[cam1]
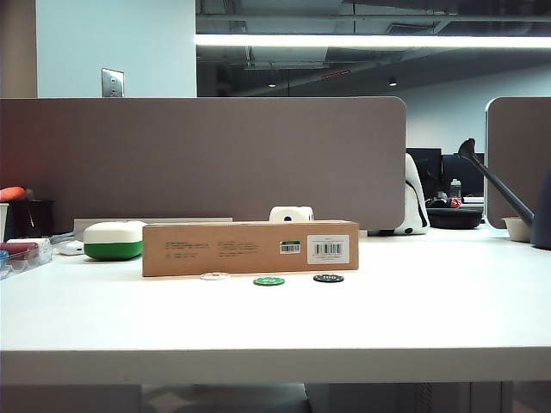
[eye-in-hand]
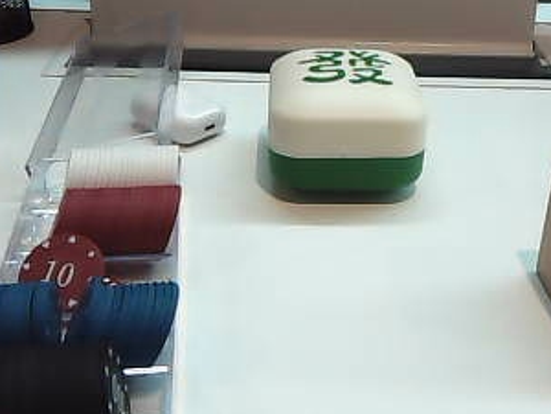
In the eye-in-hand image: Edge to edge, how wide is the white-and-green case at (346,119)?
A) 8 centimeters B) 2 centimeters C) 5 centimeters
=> A) 8 centimeters
